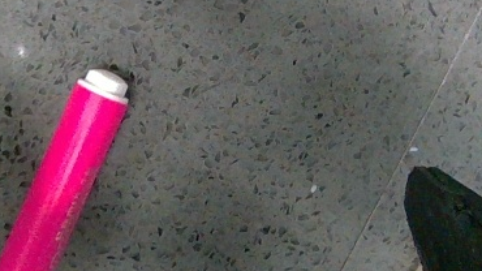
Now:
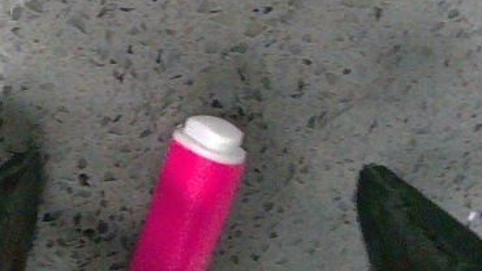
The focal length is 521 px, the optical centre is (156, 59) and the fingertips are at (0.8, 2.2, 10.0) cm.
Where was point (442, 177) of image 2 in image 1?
[289, 152]
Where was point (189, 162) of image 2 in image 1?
[87, 103]
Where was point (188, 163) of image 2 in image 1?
[86, 103]
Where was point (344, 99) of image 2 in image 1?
[213, 78]
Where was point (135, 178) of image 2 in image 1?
[47, 115]
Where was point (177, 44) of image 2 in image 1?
[89, 19]
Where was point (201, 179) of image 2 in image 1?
[93, 115]
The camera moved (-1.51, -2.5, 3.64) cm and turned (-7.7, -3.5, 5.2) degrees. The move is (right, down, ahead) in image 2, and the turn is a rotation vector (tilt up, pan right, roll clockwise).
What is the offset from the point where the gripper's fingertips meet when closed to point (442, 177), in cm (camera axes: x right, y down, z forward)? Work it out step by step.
In image 1: (289, 152)
Lens distortion: small
Without the rotation = (289, 152) rotated by (7.7, 3.5, -5.2) degrees = (326, 68)
Shift in x = 326 − 442 = -116 px
Pixels from centre = 326 − 156 = 170 px
Depth = (focal length × move right − pixels from centre × move ahead) ÷ shift = (521 × (-1.51) − 170 × 3.64) ÷ (-116) = (-786.71 − 618.8) ÷ (-116) = -1405.51 ÷ (-116) = 12.1 cm
Right of the camera = (x − centre x) × depth ÷ focal length = (442 − 156) × 12.1 ÷ 521 = 6.6 cm
Down from the camera = (y − centre y) × depth ÷ focal length = (177 − 59) × 12.1 ÷ 521 = 2.7 cm
Offset = (right, down, depth) − fingertips = (6.6, 2.7, 12.1) − (0.8, 2.2, 10.0) = (5.8, 0.5, 2.1) cm
Would closing now pinch that exact spot? no
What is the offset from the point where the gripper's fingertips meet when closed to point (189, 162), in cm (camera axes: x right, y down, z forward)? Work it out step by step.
In image 1: (87, 103)
Lens distortion: small
Without the rotation = (87, 103) rotated by (7.7, 3.5, -5.2) degrees = (120, 37)
Shift in y = 37 − 162 = -125 px
Pixels from centre = 37 − 59 = -22 px
Depth = (focal length × move down − pixels from centre × move ahead) ÷ shift = (521 × (-2.5) − (-22) × 3.64) ÷ (-125) = (-1302.5 − (-80.08)) ÷ (-125) = -1222.42 ÷ (-125) = 9.8 cm
Right of the camera = (x − centre x) × depth ÷ focal length = (189 − 156) × 9.8 ÷ 521 = 0.6 cm
Down from the camera = (y − centre y) × depth ÷ focal length = (162 − 59) × 9.8 ÷ 521 = 1.9 cm
Offset = (right, down, depth) − fingertips = (0.6, 1.9, 9.8) − (0.8, 2.2, 10.0) = (-0.2, -0.3, -0.2) cm
Would closing now pinch that exact spot? yes
